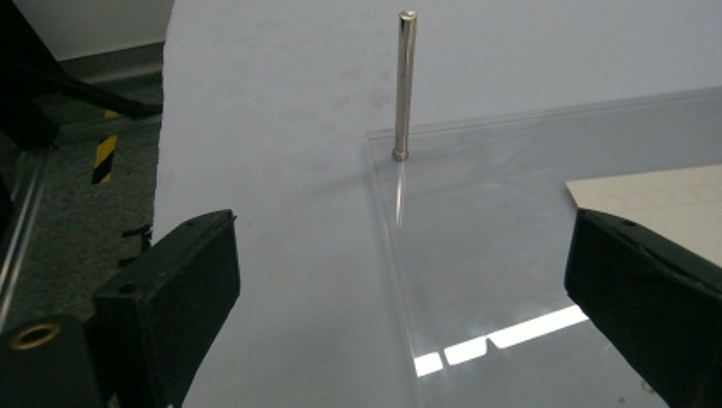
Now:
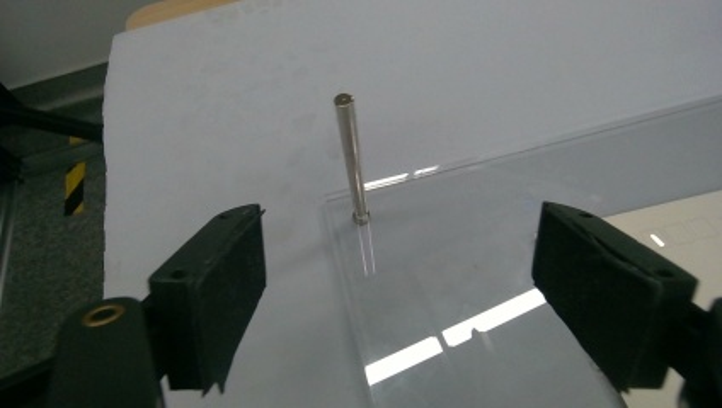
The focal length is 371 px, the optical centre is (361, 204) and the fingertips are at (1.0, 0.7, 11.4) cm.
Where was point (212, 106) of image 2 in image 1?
[263, 55]
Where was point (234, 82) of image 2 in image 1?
[286, 37]
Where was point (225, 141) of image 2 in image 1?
[274, 85]
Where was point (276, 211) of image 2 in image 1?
[320, 145]
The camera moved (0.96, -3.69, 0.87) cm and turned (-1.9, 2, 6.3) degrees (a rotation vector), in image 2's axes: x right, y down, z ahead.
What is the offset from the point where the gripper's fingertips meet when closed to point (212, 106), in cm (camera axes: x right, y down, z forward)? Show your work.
Match in image 1: (263, 55)
Lens distortion: small
Without the rotation = (263, 55) rotated by (1.9, -2, -6.3) degrees = (231, 52)
Parallax in y = 52 - 106 = -54 px
Pixels from centre = 52 - 204 = -152 px
Depth = (focal length * move down - pixels from centre * move ahead) / parallax = (371 * (-3.69) - (-152) * 0.87) / (-54) = (-1368.99 - (-132.24)) / (-54) = -1236.75 / (-54) = 22.9 cm
Right of the camera = (x - centre x) * depth / focal length = (212 - 361) * 22.9 / 371 = -9.2 cm
Down from the camera = (y - centre y) * depth / focal length = (106 - 204) * 22.9 / 371 = -6.0 cm
Offset = (right, down, depth) - fingertips = (-9.2, -6.0, 22.9) - (1.0, 0.7, 11.4) = (-10.2, -6.7, 11.5) cm
Is that point where the fingertips would close? no
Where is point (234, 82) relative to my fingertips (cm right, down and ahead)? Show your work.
Match in image 1: (286, 37)
Lens distortion: small
Without the rotation = (286, 37) rotated by (1.9, -2, -6.3) degrees = (252, 31)
Parallax in y = 31 - 82 = -51 px
Pixels from centre = 31 - 204 = -173 px
Depth = (focal length * move down - pixels from centre * move ahead) / parallax = (371 * (-3.69) - (-173) * 0.87) / (-51) = (-1368.99 - (-150.51)) / (-51) = -1218.48 / (-51) = 23.9 cm
Right of the camera = (x - centre x) * depth / focal length = (234 - 361) * 23.9 / 371 = -8.2 cm
Down from the camera = (y - centre y) * depth / focal length = (82 - 204) * 23.9 / 371 = -7.9 cm
Offset = (right, down, depth) - fingertips = (-8.2, -7.9, 23.9) - (1.0, 0.7, 11.4) = (-9.2, -8.6, 12.5) cm
Is that point where the fingertips would close? no
